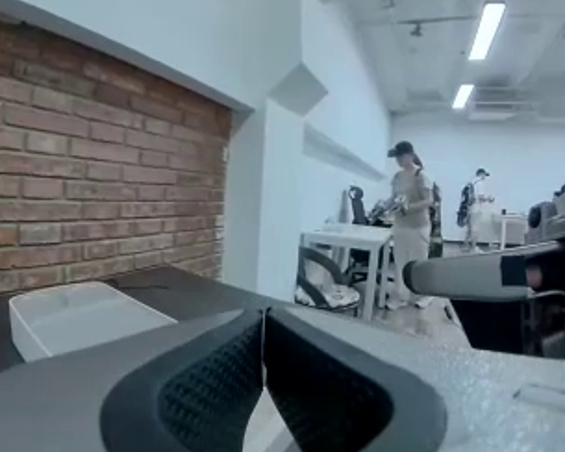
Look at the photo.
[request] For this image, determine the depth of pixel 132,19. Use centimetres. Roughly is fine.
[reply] 57 centimetres
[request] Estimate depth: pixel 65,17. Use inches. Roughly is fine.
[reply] 17 inches
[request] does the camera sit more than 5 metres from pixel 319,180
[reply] no
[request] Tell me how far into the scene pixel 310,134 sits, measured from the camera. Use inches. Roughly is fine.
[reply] 78 inches
